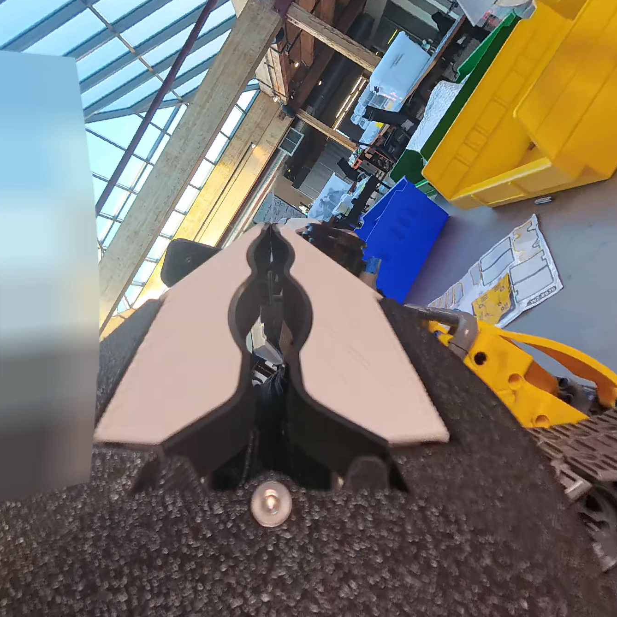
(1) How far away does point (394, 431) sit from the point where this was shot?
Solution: ~70 mm
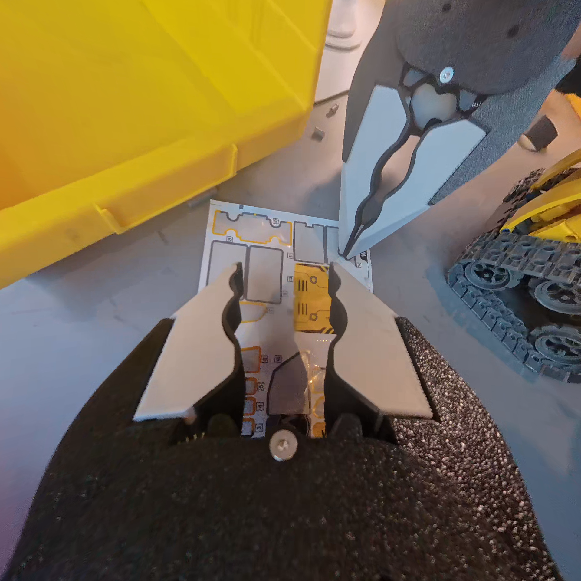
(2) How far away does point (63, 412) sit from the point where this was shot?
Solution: ~125 mm
